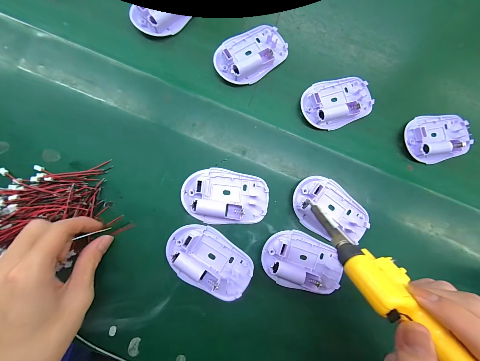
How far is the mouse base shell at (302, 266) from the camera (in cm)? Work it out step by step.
Endpoints: (262, 265), (341, 265)
True size ≈ 9.0 cm
Size in the image = 341 − 262 = 79 px
Focal length ≈ 220 px
Distance = focal length × true size ÷ size in the image = 220 × 9.0 ÷ 79 = 25.1 cm
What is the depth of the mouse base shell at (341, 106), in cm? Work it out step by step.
Endpoints: (300, 103), (374, 103)
True size ≈ 9.4 cm
Size in the image = 374 − 300 = 74 px
Distance = focal length × true size ÷ size in the image = 220 × 9.4 ÷ 74 = 27.9 cm
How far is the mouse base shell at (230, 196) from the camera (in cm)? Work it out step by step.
Endpoints: (180, 196), (269, 196)
True size ≈ 10.0 cm
Size in the image = 269 − 180 = 89 px
Distance = focal length × true size ÷ size in the image = 220 × 10.0 ÷ 89 = 24.7 cm
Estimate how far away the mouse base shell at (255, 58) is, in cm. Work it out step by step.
Endpoints: (219, 75), (280, 34)
True size ≈ 9.1 cm
Size in the image = √((280 − 219)² + (75 − 34)²) = 73 px
Distance = focal length × true size ÷ size in the image = 220 × 9.1 ÷ 73 = 27.4 cm
